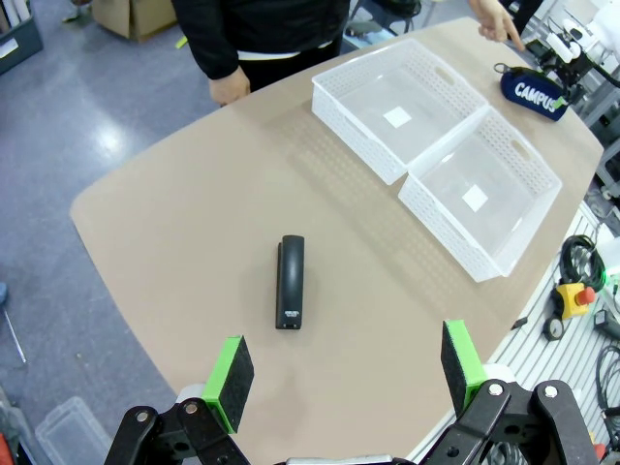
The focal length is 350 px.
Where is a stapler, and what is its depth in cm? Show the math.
Position in the image: (289, 283)
Edges: (288, 328), (291, 235)
Apparent size = √((291 − 288)² + (328 − 235)²) = 93 px
Physical size ≈ 11.5 cm
Distance from the camera = focal length × physical size / apparent size = 350 × 11.5 / 93 = 43.3 cm
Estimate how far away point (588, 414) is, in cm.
59.1
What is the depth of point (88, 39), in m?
1.81
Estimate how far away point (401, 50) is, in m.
0.64
